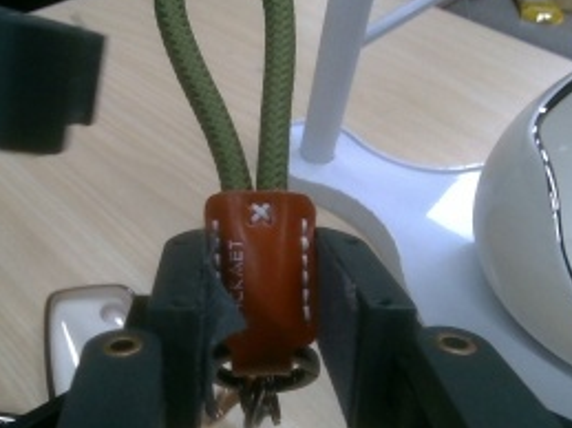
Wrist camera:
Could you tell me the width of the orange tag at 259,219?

I'd say 0.6 inches.

